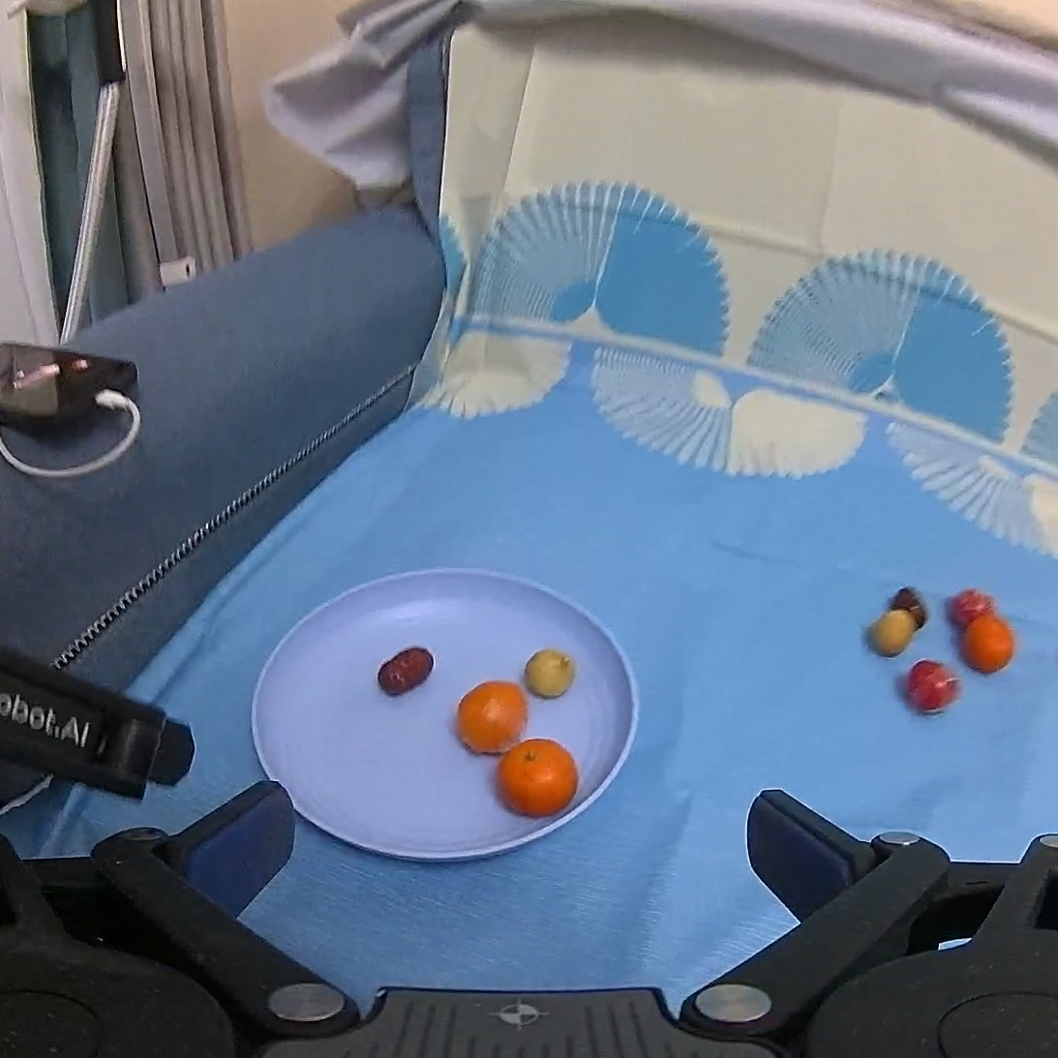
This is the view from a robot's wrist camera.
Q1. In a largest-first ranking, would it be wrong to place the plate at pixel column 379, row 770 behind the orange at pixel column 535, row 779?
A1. yes

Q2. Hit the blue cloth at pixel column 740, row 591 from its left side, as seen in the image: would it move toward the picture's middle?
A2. no

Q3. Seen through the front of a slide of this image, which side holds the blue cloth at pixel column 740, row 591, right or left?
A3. right

